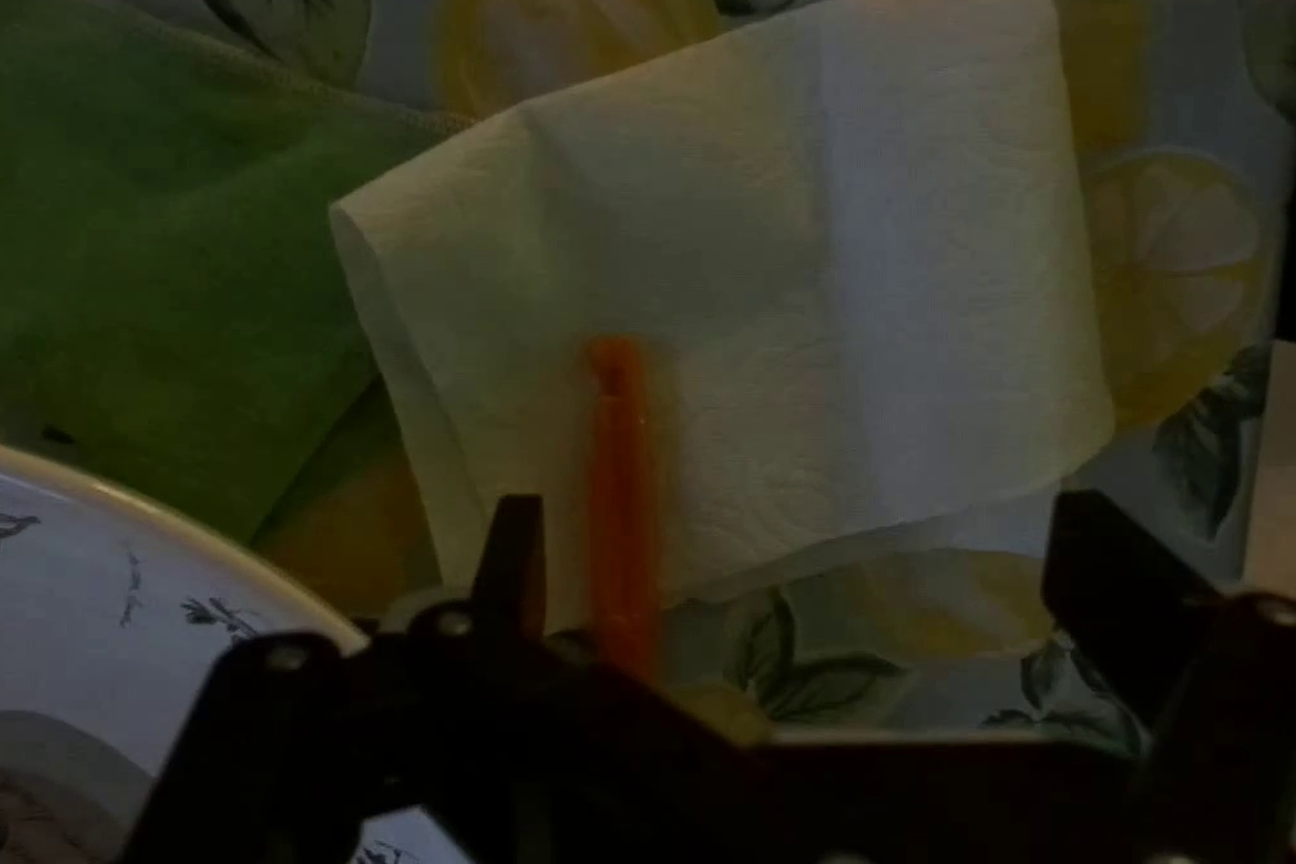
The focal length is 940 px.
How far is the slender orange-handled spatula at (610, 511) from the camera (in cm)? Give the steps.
Physical size: about 1.7 cm
Endpoints: (586, 512), (655, 510)
Size in pixels = sqrt((655 - 586)^2 + (512 - 510)^2) = 69 px
Depth = focal length * physical size / size in pixels = 940 * 1.7 / 69 = 23.2 cm
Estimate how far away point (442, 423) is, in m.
0.229
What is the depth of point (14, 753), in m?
0.241
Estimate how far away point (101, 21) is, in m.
0.211
